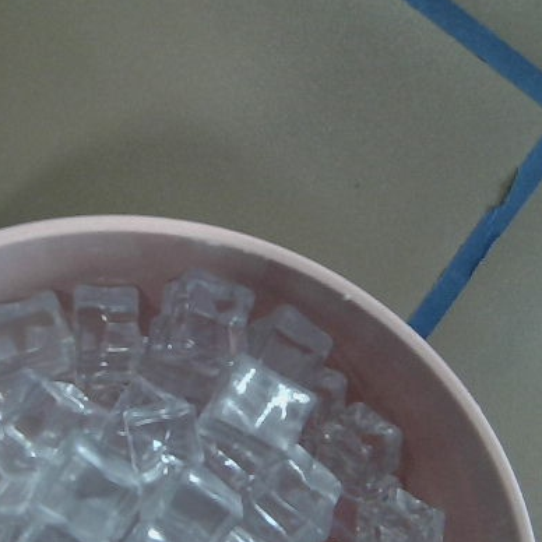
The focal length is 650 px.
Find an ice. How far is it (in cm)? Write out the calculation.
Location: (24, 333)
Edge pixels: (17, 300), (35, 369)
Apparent size = √((35 − 17)² + (369 − 300)²) = 71 px
Actual size ≈ 2.1 cm
Depth = focal length × actual size / apparent size = 650 × 2.1 / 71 = 19.2 cm
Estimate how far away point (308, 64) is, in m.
0.236
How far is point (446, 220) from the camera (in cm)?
24.4
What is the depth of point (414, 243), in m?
0.244
